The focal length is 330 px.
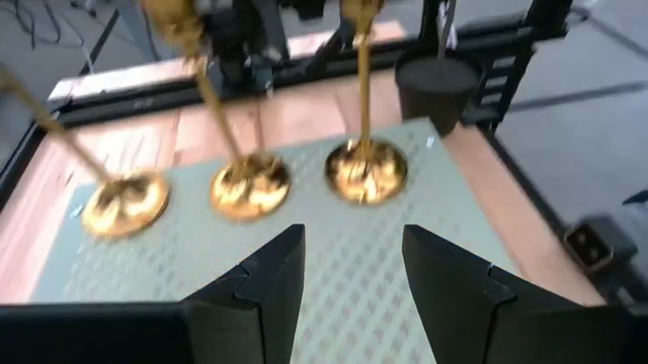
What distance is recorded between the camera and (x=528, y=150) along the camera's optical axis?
156.5 cm

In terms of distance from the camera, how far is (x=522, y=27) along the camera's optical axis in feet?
2.093

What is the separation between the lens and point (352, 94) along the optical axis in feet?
1.926

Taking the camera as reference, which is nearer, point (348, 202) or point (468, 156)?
point (348, 202)

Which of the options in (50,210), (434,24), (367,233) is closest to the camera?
(367,233)

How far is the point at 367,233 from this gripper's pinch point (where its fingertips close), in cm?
12.5

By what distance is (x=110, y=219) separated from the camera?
0.807ft

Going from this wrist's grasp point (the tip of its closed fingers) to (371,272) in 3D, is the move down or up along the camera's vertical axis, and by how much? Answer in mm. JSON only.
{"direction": "down", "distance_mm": 38}

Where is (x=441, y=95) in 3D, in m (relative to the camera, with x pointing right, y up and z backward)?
(0.148, 0.115, -0.421)

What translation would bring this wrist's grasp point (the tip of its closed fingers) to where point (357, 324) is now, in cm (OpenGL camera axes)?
(0.8, -6.3, -8.3)

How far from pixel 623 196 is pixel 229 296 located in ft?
5.969

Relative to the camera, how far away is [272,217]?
0.248 m

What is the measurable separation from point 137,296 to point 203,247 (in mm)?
51

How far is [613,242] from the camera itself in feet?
1.031

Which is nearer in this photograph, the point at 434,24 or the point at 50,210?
the point at 50,210

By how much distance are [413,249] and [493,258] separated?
14.5 centimetres

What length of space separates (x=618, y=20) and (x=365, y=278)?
9.958 feet

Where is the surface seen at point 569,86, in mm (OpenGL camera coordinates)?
(1373, 557, -1831)

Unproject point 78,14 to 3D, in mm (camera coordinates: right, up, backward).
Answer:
(-2099, 1441, -2738)

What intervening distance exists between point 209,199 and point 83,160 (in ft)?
0.296

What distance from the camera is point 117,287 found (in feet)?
0.724

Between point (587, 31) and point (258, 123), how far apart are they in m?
2.617

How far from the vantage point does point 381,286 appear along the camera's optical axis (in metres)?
0.206

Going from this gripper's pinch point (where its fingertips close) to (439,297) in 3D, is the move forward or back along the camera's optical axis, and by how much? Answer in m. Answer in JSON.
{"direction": "back", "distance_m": 0.030}

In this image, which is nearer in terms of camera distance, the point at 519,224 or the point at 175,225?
the point at 175,225

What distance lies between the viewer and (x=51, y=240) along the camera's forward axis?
437 mm

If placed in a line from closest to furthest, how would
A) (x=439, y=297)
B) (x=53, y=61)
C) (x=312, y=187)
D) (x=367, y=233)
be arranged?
1. (x=439, y=297)
2. (x=367, y=233)
3. (x=312, y=187)
4. (x=53, y=61)
